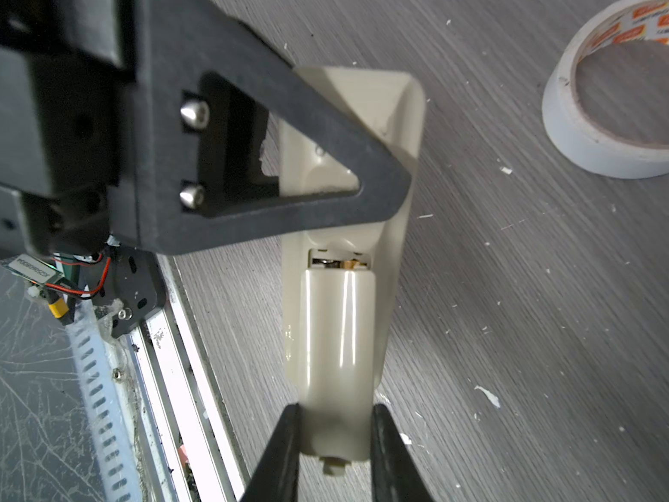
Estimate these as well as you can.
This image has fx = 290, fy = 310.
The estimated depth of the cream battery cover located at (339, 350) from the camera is 0.09 m.
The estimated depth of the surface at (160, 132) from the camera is 0.07 m.
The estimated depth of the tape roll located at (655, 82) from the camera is 0.17 m.
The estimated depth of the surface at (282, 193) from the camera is 0.10 m.
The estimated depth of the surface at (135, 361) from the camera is 0.25 m.
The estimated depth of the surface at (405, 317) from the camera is 0.20 m.
